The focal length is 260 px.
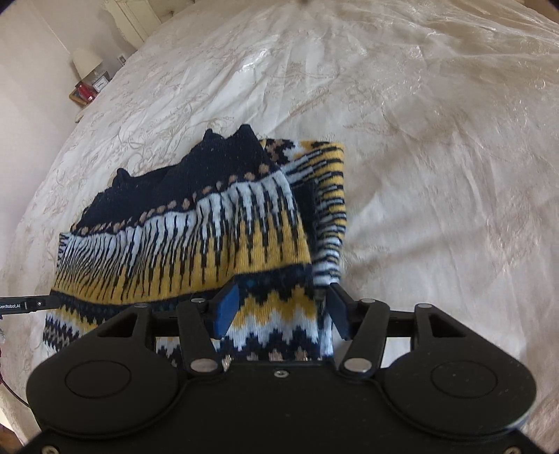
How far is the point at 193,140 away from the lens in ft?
1.041

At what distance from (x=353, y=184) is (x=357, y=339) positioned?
158 millimetres

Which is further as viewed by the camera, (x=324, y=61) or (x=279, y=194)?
(x=324, y=61)

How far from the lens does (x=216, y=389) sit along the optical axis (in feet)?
0.162

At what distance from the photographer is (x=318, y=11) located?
46.7 centimetres

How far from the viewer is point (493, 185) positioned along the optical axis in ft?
0.471

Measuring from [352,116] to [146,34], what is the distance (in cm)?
160.6

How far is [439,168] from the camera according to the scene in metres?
0.170

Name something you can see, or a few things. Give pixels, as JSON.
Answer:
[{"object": "lamp", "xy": [87, 63]}]

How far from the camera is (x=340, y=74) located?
0.927 feet

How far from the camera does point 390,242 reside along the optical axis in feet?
0.572

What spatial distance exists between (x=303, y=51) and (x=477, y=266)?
40.3 centimetres

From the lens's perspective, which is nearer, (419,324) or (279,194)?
(419,324)

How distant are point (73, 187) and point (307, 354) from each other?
555mm

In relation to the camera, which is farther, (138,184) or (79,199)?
(79,199)

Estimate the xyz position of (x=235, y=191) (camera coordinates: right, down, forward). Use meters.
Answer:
(-0.042, -0.035, 0.218)

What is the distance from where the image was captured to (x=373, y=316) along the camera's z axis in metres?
0.083

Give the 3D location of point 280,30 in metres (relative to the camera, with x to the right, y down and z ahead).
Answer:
(-0.009, -0.451, 0.453)
